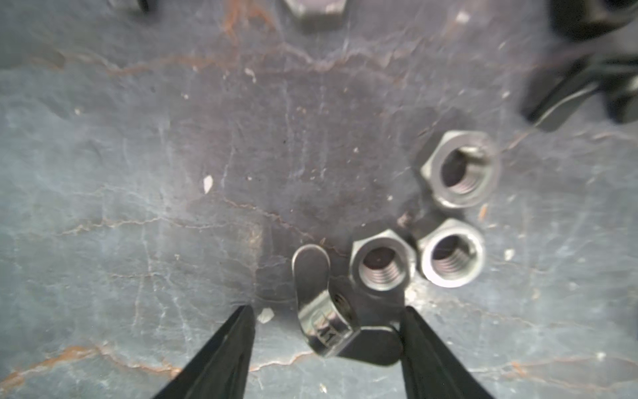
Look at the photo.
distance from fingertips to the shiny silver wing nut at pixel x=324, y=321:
0.4 inches.
